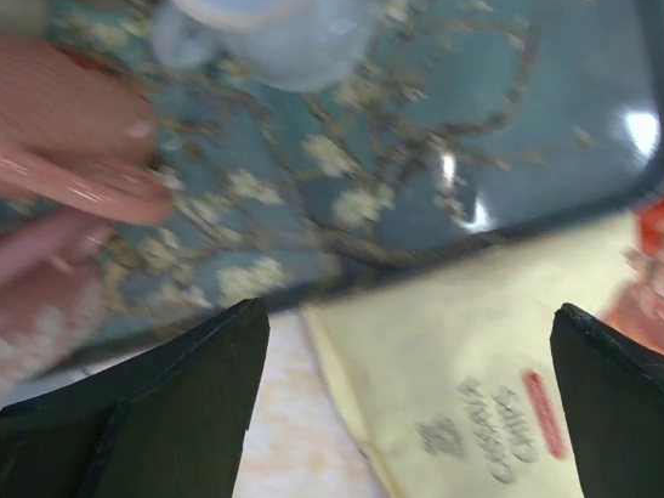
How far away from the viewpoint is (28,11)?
302 millimetres

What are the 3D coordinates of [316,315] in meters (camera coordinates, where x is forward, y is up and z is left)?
(0.309, -0.038, 0.008)

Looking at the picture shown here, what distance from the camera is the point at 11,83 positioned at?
23.1 centimetres

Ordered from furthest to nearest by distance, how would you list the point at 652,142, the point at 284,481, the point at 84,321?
the point at 284,481 > the point at 84,321 > the point at 652,142

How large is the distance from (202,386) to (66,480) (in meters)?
0.04

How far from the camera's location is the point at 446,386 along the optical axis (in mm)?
290

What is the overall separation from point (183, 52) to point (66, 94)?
0.195 feet

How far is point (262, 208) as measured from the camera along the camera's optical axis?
0.31 m

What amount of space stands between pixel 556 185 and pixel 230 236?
0.625 feet

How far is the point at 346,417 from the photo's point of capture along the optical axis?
32.0 cm

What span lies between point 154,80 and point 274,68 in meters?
0.09

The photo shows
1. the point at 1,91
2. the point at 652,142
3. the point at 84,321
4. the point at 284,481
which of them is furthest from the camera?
the point at 284,481

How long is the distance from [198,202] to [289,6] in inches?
5.79

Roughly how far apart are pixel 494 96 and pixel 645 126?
0.279 ft

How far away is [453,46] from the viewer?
27.6 centimetres

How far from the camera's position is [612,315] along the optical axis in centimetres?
27.3

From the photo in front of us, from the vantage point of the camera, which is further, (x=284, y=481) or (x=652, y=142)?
(x=284, y=481)

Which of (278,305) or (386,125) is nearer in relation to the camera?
(386,125)

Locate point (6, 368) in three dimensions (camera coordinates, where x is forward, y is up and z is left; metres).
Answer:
(0.272, -0.057, 0.154)

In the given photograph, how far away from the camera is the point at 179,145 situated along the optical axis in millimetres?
312

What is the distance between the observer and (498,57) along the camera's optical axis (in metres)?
0.27

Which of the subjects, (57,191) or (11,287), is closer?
(57,191)

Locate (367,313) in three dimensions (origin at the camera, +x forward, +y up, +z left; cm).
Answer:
(30.0, -3.7, -2.1)
